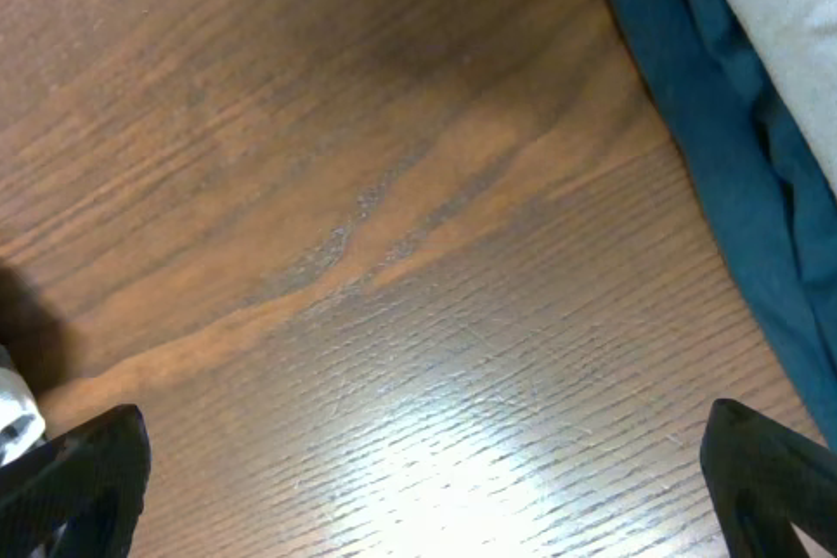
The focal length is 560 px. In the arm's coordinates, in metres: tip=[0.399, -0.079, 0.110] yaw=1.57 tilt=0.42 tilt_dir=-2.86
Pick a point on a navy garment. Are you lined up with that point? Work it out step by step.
Navy garment: pixel (813, 291)
Spot straight below the gripper: (462, 328)
Error right in the picture ≈ 0.121 m
Error up in the picture ≈ 0.017 m
Picture right, in the arm's axes = (cos(yaw), sin(yaw)) = (cos(1.57), sin(1.57)) = (0.001, 1.000)
Picture up, in the arm's axes = (-sin(yaw), cos(yaw)) = (-1.000, 0.001)
Move = error right · picture right + error up · picture up = 0.121 · (0.001, 1.000) + 0.017 · (-1.000, 0.001) = (-0.017, 0.121) m
New position = tip + move = (0.399, -0.079) + (-0.017, 0.121) = (0.382, 0.042) m
Distance to move = √((-0.017)² + 0.121²) = 0.122 m
Lined up (within 0.02 m)? 0.122 ≥ 0.02, so no
